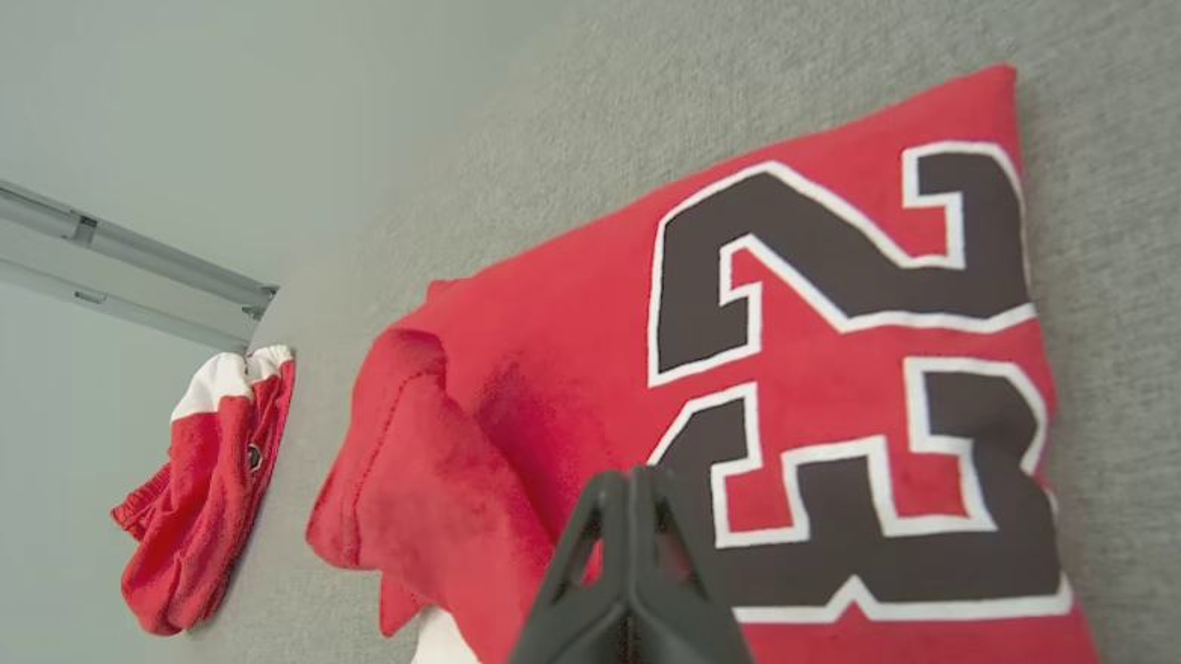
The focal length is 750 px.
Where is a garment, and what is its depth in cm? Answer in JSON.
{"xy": [185, 513], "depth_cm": 46.7}
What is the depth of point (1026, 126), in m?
0.161
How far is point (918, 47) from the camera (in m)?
0.190
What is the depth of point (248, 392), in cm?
47.3
